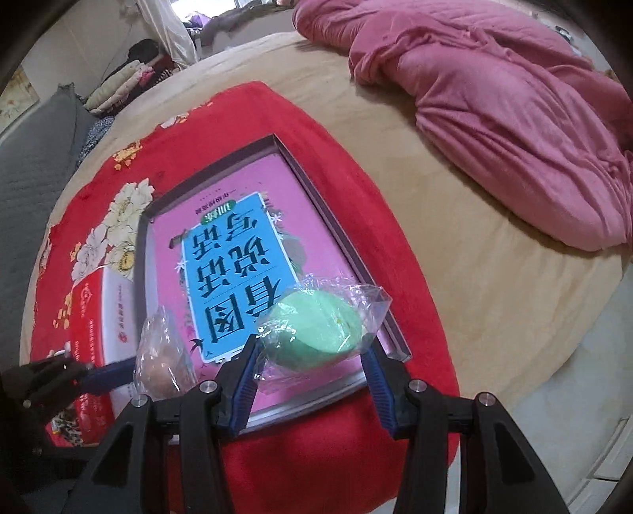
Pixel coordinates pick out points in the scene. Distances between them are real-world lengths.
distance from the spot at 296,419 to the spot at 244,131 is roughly 0.42 meters
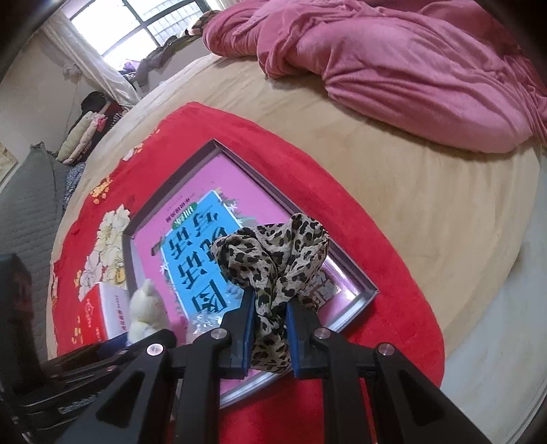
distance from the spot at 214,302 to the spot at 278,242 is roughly 0.12 meters
